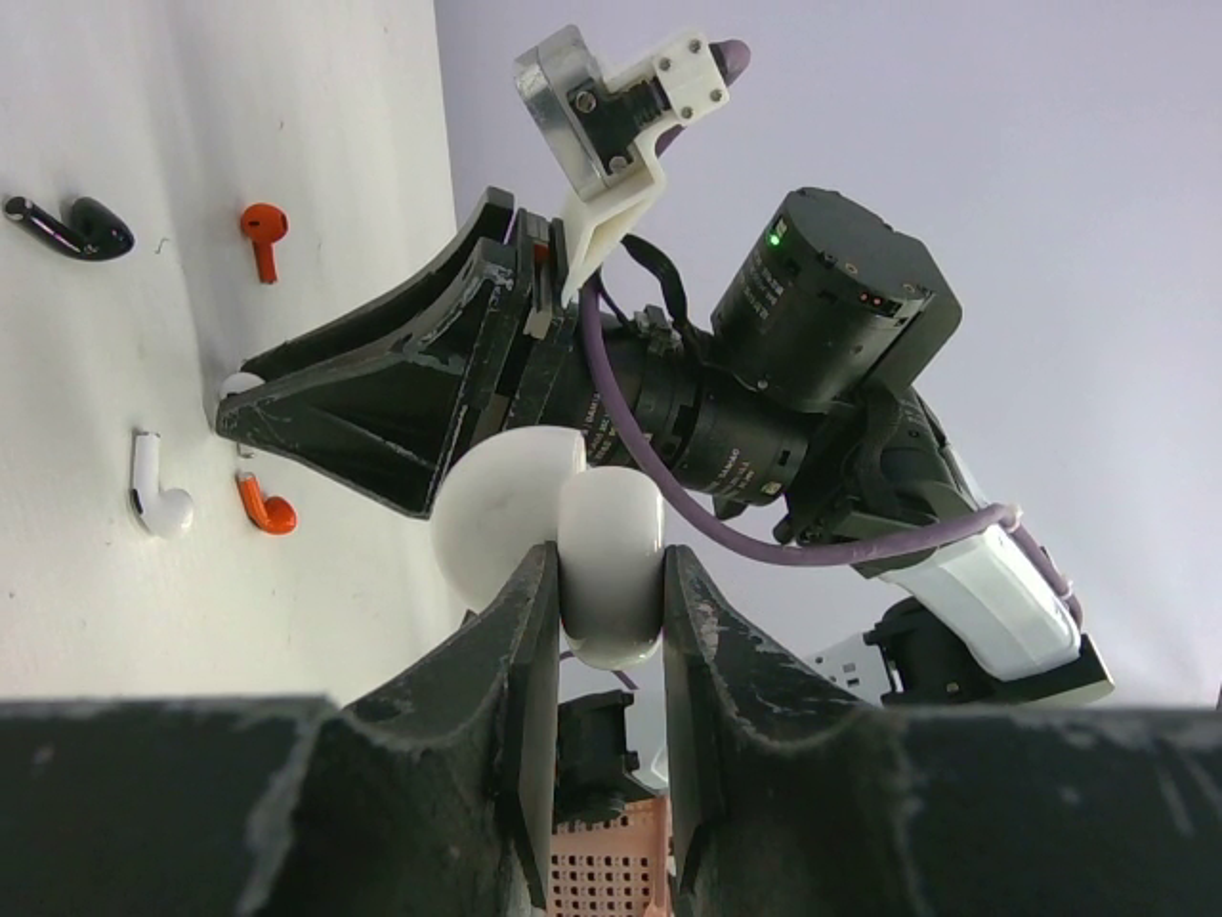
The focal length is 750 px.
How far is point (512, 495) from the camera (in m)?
0.149
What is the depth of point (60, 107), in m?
0.194
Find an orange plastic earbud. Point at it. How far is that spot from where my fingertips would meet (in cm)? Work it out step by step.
Where the fingertips would meet: at (610, 553), depth ≈ 14.9 cm
Orange plastic earbud: at (264, 224), depth ≈ 28.9 cm
Ahead = object depth - fingertip depth = 28.9 - 14.9 = 14.0 cm
Right of the fingertips ≈ -13.8 cm
Down from the fingertips ≈ -11.0 cm
Straight-line distance = √(ahead² + right² + down²) = √(14.0² + (-13.8)² + (-11.0)²) = 22.5 cm
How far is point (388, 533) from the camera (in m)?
0.457
